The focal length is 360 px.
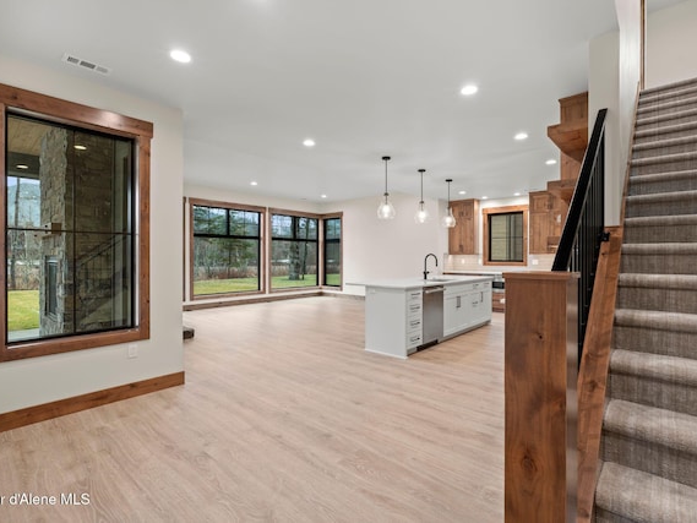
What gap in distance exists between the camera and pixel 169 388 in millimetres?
3467

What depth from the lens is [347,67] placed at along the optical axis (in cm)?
283

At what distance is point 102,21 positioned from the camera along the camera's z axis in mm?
2281

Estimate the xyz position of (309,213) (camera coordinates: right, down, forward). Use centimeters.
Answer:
(-115, -142, 1067)

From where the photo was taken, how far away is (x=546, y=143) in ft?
15.6

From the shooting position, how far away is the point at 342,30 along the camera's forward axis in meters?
2.36

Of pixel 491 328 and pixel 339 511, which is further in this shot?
pixel 491 328

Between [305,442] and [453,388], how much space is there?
1612 millimetres

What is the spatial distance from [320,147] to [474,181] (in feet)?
12.0

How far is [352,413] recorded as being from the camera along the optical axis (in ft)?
9.46

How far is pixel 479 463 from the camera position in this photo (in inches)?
85.1

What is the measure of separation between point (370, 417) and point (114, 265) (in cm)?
267

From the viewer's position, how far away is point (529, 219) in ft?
27.4

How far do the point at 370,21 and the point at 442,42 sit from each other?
0.57 metres

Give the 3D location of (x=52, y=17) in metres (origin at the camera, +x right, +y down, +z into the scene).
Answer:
(-1.84, -1.51, 2.26)

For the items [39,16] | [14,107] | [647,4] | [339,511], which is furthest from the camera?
[647,4]

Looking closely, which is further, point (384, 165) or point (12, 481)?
point (384, 165)

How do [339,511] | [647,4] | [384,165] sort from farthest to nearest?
[384,165] > [647,4] > [339,511]

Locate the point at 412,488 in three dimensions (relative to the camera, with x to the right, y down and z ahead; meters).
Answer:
(0.35, 1.24, 1.95)

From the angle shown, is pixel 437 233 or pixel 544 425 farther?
pixel 437 233

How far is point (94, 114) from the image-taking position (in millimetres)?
3098

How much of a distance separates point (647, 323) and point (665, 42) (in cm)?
426

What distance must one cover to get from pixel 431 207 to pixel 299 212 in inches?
148
